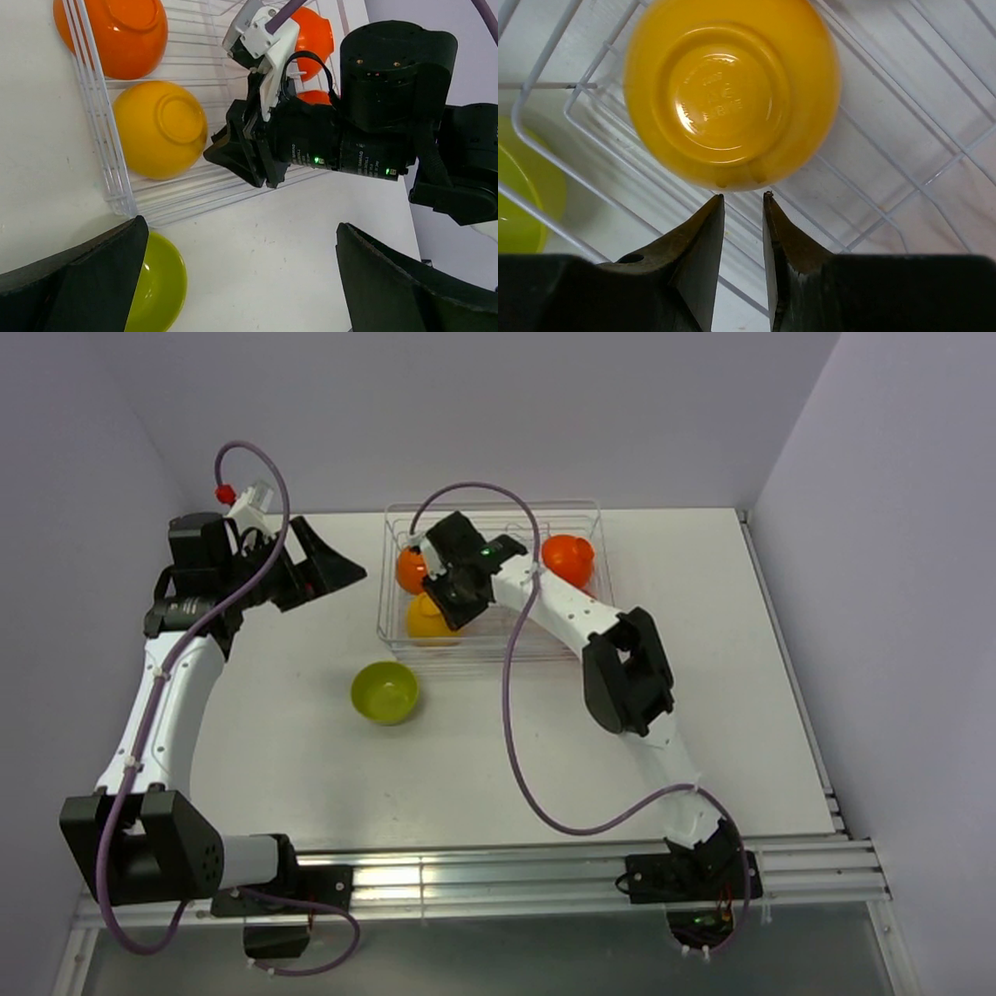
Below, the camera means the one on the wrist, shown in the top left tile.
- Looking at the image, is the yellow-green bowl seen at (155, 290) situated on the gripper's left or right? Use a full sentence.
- For alignment with the yellow-green bowl seen at (155, 290), the direction of travel is left.
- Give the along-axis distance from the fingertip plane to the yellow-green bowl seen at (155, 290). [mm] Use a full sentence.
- Along where the gripper points, the separation between its tips and the yellow-green bowl seen at (155, 290) is 70 mm.
